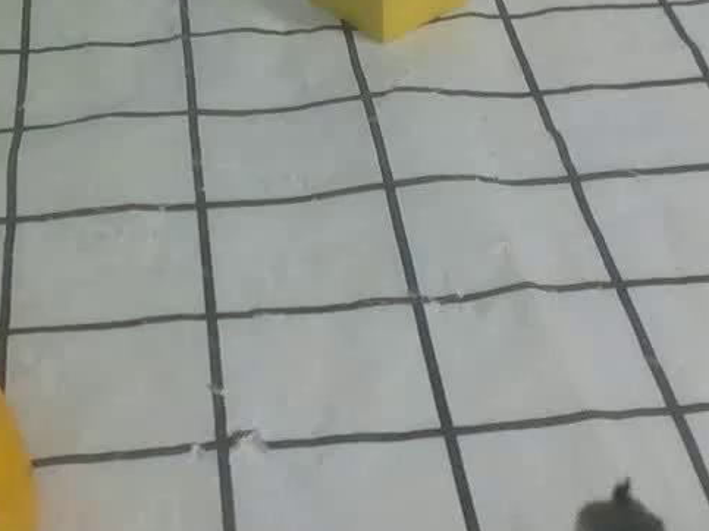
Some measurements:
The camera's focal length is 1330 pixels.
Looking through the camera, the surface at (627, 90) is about 15in away.
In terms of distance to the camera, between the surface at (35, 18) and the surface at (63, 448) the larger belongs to the surface at (35, 18).
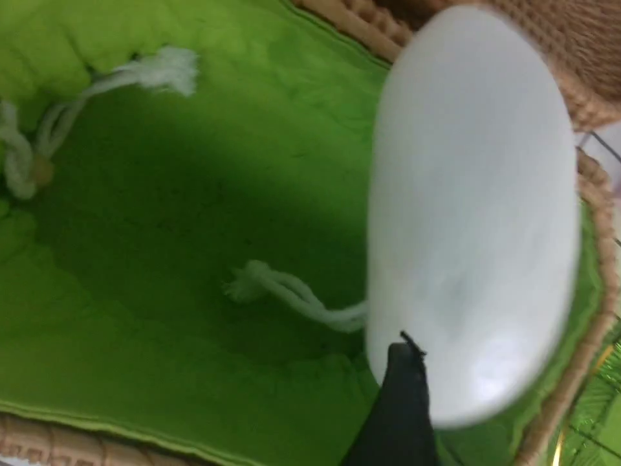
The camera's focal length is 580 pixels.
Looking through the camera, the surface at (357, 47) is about 7in away.
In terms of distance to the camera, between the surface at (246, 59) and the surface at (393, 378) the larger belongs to the surface at (246, 59).
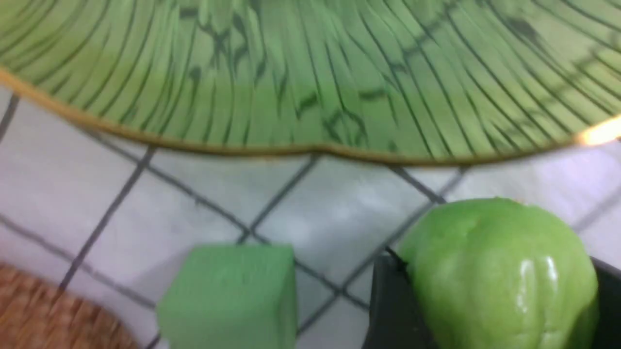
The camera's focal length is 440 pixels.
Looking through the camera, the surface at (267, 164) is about 5in away.
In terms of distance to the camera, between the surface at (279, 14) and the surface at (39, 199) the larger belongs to the surface at (39, 199).
